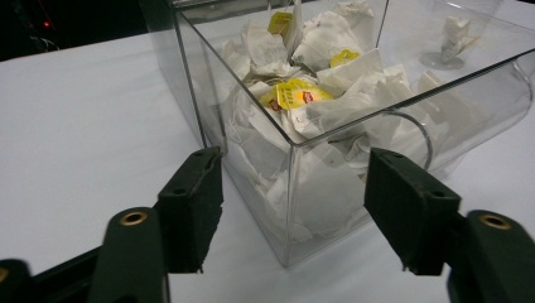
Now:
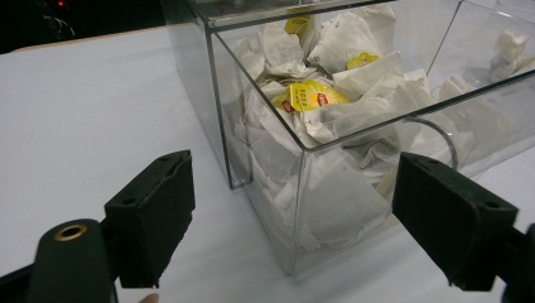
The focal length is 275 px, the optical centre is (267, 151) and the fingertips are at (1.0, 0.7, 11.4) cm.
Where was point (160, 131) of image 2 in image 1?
[146, 124]
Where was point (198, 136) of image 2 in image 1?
[183, 129]
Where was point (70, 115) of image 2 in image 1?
[60, 111]
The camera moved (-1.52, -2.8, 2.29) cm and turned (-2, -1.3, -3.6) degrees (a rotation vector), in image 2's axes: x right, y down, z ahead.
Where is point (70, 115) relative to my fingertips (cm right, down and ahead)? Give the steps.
Same point in image 1: (60, 111)
Lens distortion: small
Without the rotation = (60, 111) rotated by (2, 1.3, 3.6) degrees = (71, 89)
Parallax in y = 89 - 115 = -26 px
Pixels from centre = 89 - 151 = -62 px
Depth = (focal length · move down - pixels from centre · move ahead) / parallax = (275 · (-2.8) - (-62) · 2.29) / (-26) = (-770 - (-141.98)) / (-26) = -628.02 / (-26) = 24.2 cm
Right of the camera ≈ -17.6 cm
Down from the camera ≈ -3.2 cm
From the fingertips = (right, down, depth) - fingertips = (-17.6, -3.2, 24.2) - (1.0, 0.7, 11.4) = (-18.6, -3.9, 12.8) cm
Would the fingertips close on that exact spot? no
